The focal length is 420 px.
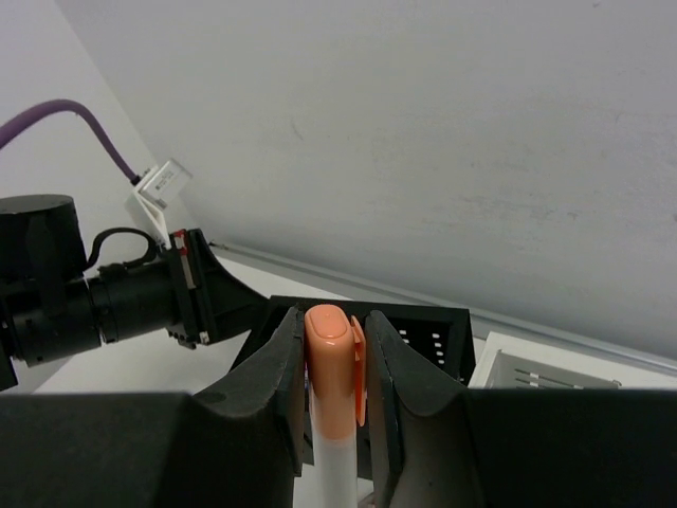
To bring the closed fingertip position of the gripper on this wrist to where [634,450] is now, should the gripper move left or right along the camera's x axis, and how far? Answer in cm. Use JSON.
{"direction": "right", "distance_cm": 2.5}

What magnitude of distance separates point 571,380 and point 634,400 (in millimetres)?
281

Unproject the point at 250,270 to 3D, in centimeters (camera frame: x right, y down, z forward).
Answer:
(-15.6, 1.8, 67.7)

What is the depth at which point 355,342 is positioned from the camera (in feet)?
0.423

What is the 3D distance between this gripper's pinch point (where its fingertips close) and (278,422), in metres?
0.073

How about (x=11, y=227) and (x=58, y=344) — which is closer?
(x=11, y=227)

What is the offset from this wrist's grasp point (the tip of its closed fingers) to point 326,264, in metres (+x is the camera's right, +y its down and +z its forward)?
(-0.029, -0.014, 0.525)

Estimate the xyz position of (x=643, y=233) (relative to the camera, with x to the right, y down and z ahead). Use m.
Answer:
(0.259, -0.022, 0.358)

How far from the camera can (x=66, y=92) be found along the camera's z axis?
63.9cm

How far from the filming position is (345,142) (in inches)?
19.03

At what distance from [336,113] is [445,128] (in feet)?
0.421

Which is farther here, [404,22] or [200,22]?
[200,22]

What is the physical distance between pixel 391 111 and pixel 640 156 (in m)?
0.220

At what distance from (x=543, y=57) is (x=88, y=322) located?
39.2 cm

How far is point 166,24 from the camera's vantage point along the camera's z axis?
0.518m

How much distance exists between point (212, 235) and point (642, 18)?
0.759m

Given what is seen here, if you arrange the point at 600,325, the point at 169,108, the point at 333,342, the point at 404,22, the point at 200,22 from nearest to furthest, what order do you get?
the point at 333,342, the point at 404,22, the point at 600,325, the point at 200,22, the point at 169,108

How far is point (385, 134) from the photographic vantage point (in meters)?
0.444

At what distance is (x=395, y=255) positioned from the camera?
1.863 ft

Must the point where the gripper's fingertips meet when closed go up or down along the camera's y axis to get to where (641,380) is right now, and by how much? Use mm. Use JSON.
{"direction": "down", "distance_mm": 53}

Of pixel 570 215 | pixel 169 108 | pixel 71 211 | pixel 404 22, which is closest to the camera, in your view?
pixel 71 211

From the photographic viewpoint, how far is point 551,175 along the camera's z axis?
0.370 meters

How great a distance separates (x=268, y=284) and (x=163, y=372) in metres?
0.187

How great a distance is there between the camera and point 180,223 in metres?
0.837

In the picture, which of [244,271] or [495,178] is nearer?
[495,178]

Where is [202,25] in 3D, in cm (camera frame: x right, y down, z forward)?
(-16.9, -27.5, 48.6)

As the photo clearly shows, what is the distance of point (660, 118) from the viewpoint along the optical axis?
296 millimetres
